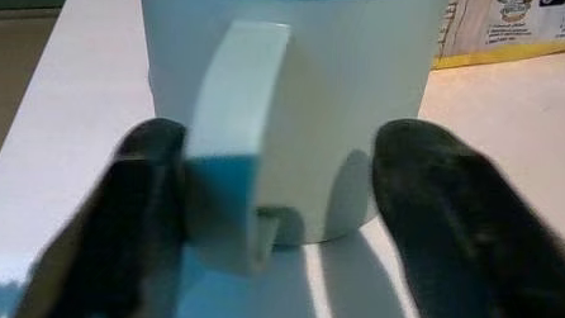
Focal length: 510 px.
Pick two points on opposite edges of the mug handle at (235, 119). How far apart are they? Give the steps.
Actual size ≈ 4.9 cm
Endpoints: (226, 270), (242, 21)
Size in the image = √((242 - 226)² + (270 - 21)²) = 250 px
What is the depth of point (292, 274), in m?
0.127
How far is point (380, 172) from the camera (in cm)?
9.8
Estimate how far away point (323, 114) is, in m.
0.111
